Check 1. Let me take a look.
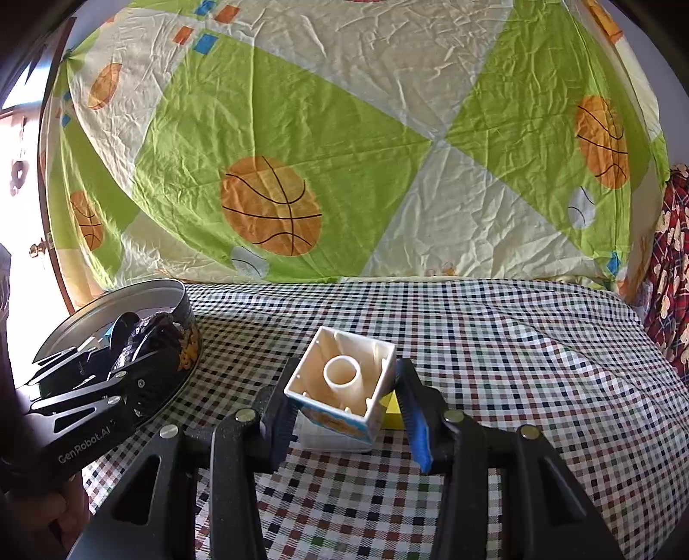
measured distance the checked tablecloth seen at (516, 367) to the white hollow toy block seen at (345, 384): 213 mm
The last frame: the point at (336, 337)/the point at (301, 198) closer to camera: the point at (336, 337)
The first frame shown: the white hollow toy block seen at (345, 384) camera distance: 94 mm
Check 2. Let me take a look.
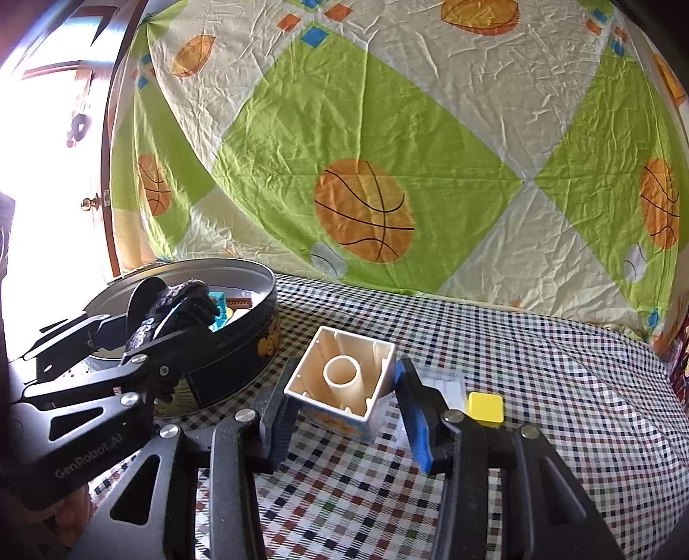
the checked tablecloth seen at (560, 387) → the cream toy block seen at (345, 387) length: 285 mm
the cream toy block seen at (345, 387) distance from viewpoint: 86 mm
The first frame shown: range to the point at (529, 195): 294 mm
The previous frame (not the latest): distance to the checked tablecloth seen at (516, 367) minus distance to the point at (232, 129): -80 mm
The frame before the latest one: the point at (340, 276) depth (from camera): 417 mm
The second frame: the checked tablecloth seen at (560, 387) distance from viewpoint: 215 mm
